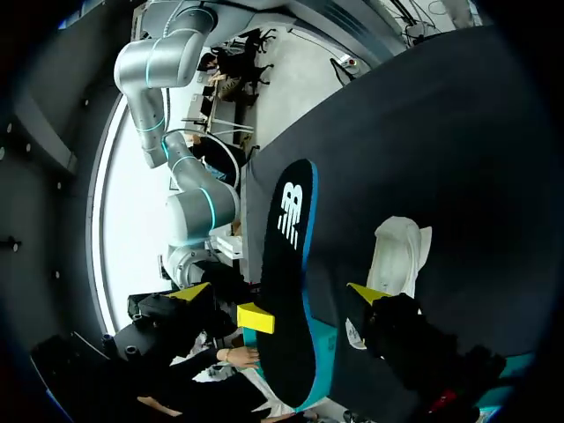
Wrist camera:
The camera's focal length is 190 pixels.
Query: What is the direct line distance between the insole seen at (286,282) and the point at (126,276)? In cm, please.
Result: 327 centimeters.
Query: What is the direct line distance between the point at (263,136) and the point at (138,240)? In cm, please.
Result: 252 centimeters.
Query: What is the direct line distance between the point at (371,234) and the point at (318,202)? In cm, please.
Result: 19 centimeters.
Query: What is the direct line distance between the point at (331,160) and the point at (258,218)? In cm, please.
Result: 46 centimeters.
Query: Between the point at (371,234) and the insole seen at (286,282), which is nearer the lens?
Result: The insole seen at (286,282).
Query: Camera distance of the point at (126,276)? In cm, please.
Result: 210 centimeters.
